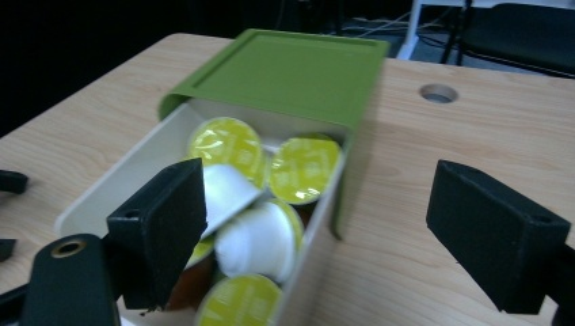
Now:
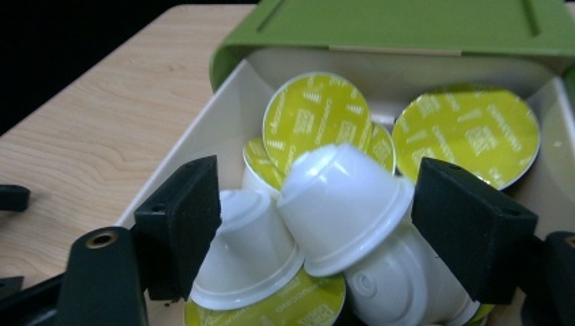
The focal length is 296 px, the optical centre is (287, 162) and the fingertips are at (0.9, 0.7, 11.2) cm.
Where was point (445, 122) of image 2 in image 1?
[298, 157]
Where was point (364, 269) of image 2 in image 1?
[221, 238]
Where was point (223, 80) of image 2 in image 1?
[167, 115]
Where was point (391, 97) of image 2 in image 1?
[277, 136]
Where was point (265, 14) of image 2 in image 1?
[200, 75]
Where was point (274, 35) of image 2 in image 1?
[202, 92]
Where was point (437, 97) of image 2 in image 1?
[299, 140]
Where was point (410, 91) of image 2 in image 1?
[287, 134]
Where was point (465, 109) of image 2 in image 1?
[310, 149]
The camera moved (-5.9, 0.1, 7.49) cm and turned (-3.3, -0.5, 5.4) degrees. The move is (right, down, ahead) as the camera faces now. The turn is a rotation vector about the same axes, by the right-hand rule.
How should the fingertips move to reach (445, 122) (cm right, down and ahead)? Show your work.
In image 1: (298, 157)
Lens distortion: small
With the camera's turn undone = (298, 157) rotated by (3.3, 0.5, -5.4) degrees = (299, 139)
Shift in x = 299 − 445 = -146 px
Pixels from centre = 299 − 287 = 12 px
Depth = (focal length × move right − pixels from centre × move ahead) ÷ shift = (296 × (-5.9) − 12 × 7.49) ÷ (-146) = (-1746.4 − 89.88) ÷ (-146) = -1836.28 ÷ (-146) = 12.6 cm
Right of the camera = (x − centre x) × depth ÷ focal length = (445 − 287) × 12.6 ÷ 296 = 6.7 cm
Down from the camera = (y − centre y) × depth ÷ focal length = (122 − 162) × 12.6 ÷ 296 = -1.7 cm
From the fingertips = (right, down, depth) − fingertips = (6.7, -1.7, 12.6) − (0.9, 0.7, 11.2) = (5.8, -2.4, 1.4) cm
Between the fingers? no
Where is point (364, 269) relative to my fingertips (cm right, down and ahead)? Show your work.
In image 1: (221, 238)
Lens distortion: small
With the camera's turn undone = (221, 238) rotated by (3.3, 0.5, -5.4) degrees = (231, 226)
Shift in x = 231 − 364 = -133 px
Pixels from centre = 231 − 287 = -56 px
Depth = (focal length × move right − pixels from centre × move ahead) ÷ shift = (296 × (-5.9) − (-56) × 7.49) ÷ (-133) = (-1746.4 − (-419.44)) ÷ (-133) = -1326.96 ÷ (-133) = 10.0 cm
Right of the camera = (x − centre x) × depth ÷ focal length = (364 − 287) × 10.0 ÷ 296 = 2.6 cm
Down from the camera = (y − centre y) × depth ÷ focal length = (269 − 162) × 10.0 ÷ 296 = 3.6 cm
From the fingertips = (right, down, depth) − fingertips = (2.6, 3.6, 10.0) − (0.9, 0.7, 11.2) = (1.7, 2.9, -1.2) cm
Between the fingers? no
